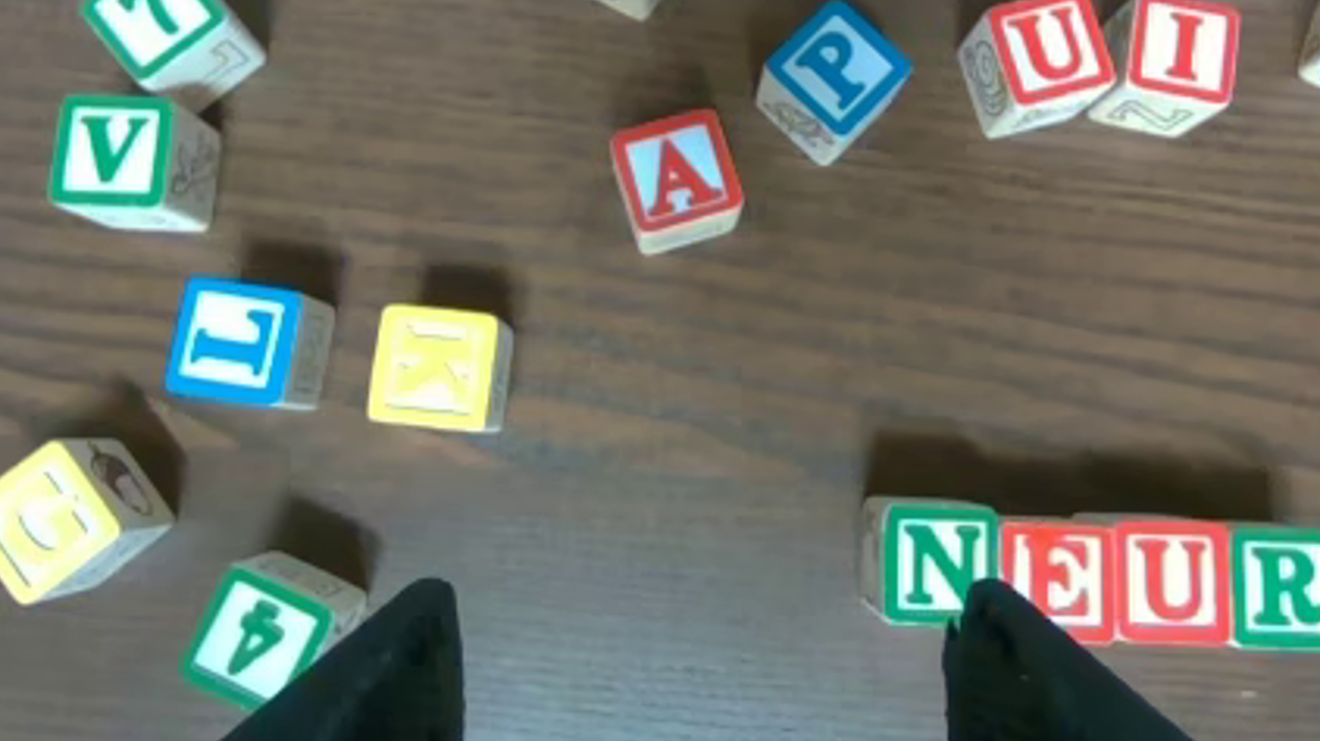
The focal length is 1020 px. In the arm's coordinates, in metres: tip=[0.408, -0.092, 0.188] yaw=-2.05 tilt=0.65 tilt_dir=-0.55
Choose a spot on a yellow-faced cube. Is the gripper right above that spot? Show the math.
Yellow-faced cube: at (436, 367)
Going straight down, the gripper lands at: (655, 528)
Error right in the image ≈ -0.057 m
Error up in the image ≈ 0.041 m
Image right, in the arm's axes = (cos(yaw), sin(yaw)) = (cos(-2.05), sin(-2.05)) = (-0.461, -0.887)
Image up, in the arm's axes = (-sin(yaw), cos(yaw)) = (0.887, -0.461)
Move = error right × image right + error up × image up = -0.057 × (-0.461, -0.887) + 0.041 × (0.887, -0.461) = (0.063, 0.032) m
New position = tip + move = (0.408, -0.092) + (0.063, 0.032) = (0.471, -0.060) m
Length of the move = √(0.063² + 0.032²) = 0.071 m
Lined up (within 0.02 m)? 0.071 ≥ 0.02, so no
